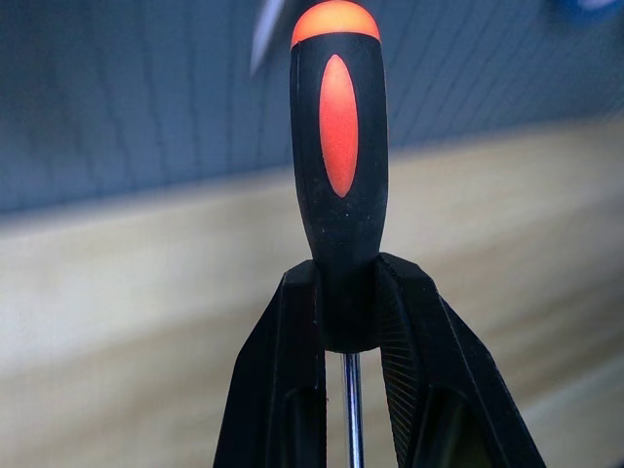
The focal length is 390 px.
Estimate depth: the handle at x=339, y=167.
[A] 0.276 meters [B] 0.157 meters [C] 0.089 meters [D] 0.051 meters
C
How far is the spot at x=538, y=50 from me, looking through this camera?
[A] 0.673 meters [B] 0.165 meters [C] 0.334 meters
C
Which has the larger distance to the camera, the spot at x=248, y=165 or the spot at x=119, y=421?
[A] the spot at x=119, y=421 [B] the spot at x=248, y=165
B
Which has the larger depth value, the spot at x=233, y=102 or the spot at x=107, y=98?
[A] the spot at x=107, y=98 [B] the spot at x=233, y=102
B
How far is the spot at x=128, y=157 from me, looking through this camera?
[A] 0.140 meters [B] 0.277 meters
B
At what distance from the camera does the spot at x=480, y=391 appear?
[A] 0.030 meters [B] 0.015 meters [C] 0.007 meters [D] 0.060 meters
D
